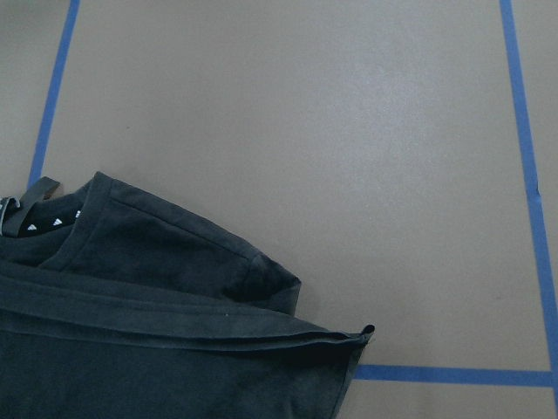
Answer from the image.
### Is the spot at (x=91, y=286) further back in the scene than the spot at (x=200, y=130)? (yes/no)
no

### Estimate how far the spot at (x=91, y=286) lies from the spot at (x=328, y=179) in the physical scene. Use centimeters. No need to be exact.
About 19 cm.

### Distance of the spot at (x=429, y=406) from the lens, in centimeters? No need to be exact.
Maybe 27 cm.

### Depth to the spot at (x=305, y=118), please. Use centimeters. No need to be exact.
Maybe 34 cm.

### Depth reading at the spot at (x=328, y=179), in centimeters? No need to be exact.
Somewhere near 32 cm.

